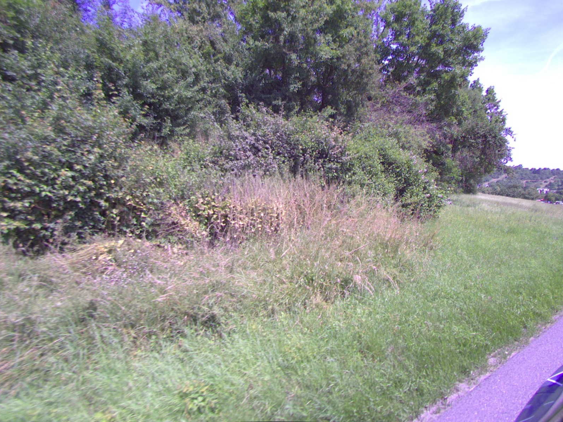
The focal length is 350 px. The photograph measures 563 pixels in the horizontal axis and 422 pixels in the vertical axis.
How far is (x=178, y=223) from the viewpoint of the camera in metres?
5.77

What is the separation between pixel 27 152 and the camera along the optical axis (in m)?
4.53

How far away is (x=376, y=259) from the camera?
259 inches

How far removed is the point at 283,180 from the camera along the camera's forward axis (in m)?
8.16

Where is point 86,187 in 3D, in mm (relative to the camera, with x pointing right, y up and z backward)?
(-2953, 336, -5240)

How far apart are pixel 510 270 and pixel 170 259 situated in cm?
695

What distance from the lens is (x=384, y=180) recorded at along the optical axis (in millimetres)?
10562

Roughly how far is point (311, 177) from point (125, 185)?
432cm

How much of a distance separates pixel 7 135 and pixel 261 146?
4648 mm

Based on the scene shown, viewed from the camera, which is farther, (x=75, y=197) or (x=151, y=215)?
(x=151, y=215)

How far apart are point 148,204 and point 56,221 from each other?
136cm

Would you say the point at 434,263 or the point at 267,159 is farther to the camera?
the point at 267,159

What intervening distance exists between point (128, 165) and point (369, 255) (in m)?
4.45

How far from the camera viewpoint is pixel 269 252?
5.97 metres

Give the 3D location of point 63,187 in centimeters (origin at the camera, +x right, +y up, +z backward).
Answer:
(-318, 34, -506)

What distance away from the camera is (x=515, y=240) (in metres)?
11.8

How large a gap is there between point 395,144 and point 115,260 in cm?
984

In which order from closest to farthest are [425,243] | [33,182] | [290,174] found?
[33,182]
[290,174]
[425,243]

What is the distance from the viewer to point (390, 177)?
36.8ft

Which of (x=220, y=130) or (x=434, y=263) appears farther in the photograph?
(x=220, y=130)

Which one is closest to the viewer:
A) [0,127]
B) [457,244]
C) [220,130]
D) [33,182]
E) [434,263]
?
[33,182]

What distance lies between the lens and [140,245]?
5.48m

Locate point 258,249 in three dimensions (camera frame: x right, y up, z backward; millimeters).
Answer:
(-378, -622, -5846)
